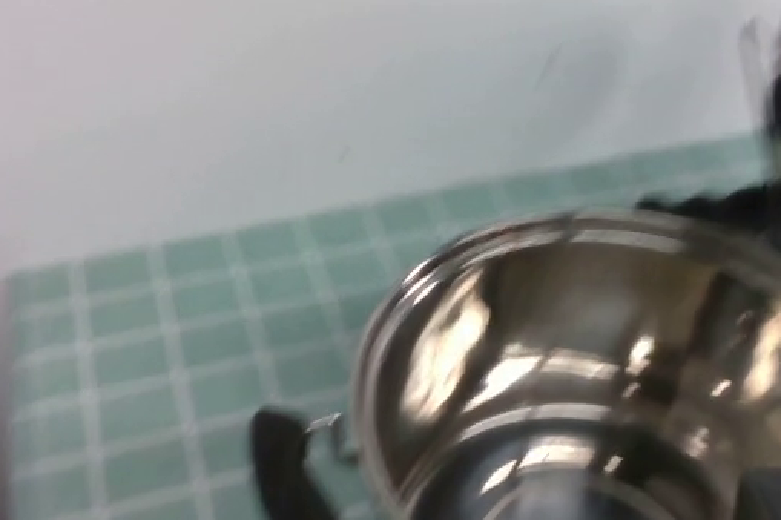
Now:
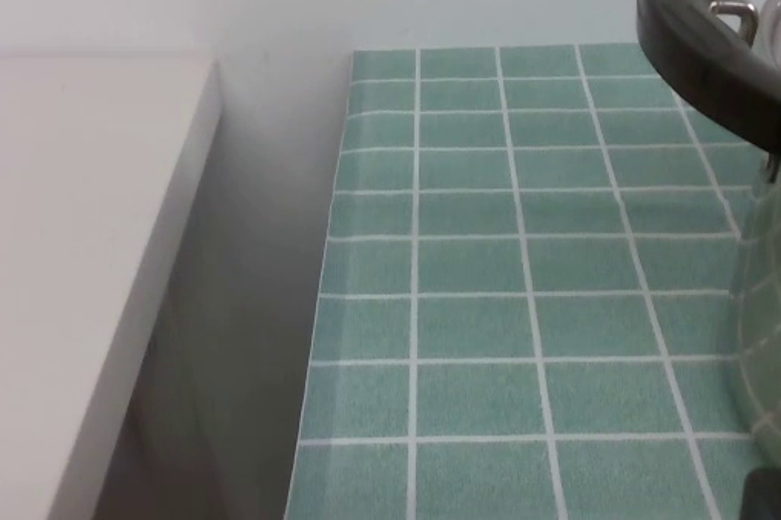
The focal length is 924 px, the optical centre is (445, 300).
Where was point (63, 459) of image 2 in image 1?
out of view
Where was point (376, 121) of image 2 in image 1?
[52, 367]
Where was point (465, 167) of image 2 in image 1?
[146, 407]
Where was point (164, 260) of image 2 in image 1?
out of view
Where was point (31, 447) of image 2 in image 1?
out of view
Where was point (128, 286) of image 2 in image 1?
out of view
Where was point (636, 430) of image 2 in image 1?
out of view
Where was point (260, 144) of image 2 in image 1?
out of view
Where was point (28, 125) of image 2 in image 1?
out of view
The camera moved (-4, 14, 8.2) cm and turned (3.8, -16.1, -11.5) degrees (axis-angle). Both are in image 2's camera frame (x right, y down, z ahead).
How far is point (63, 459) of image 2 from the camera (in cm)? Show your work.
In image 1: out of view, so can't triangulate
Depth by eye ≈ 31.3 cm
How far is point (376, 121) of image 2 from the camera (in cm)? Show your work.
In image 1: (52, 367)
Lens distortion: small
With the camera's turn undone = (52, 367) rotated by (-3.8, 16.1, 11.5) degrees = (319, 372)
Parallax in y = 372 - 121 = 251 px
Pixels from centre = 372 - 300 = 72 px
Depth = (focal length * move down - pixels from centre * move ahead) / parallax = (924 * 14 - 72 * 8.2) / 251 = (12936 - 590.4) / 251 = 12345.6 / 251 = 49.2 cm
